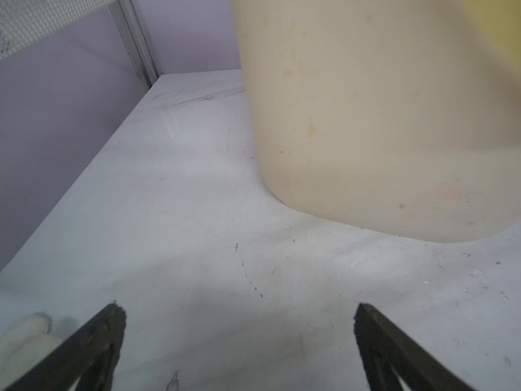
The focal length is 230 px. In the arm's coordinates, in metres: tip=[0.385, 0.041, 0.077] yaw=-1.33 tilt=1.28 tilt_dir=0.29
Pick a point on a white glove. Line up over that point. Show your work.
White glove: at (21, 353)
Spot straight below the gripper: (254, 359)
Offset right in the image ≈ -0.149 m
Offset up in the image ≈ 0.007 m
Image right, in the arm's axes = (cos(yaw), sin(yaw)) = (cos(-1.33), sin(-1.33)) = (0.238, -0.971)
Image up, in the arm's axes = (-sin(yaw), cos(yaw)) = (0.971, 0.238)
Move = offset right · image right + offset up · image up = -0.149 · (0.238, -0.971) + 0.007 · (0.971, 0.238) = (-0.029, 0.146) m
Target = tip + move = (0.385, 0.041) + (-0.029, 0.146) = (0.356, 0.187) m
Distance to move = √((-0.029)² + 0.146²) = 0.149 m
Already lined up (within 0.02 m)? 0.149 ≥ 0.02, so no
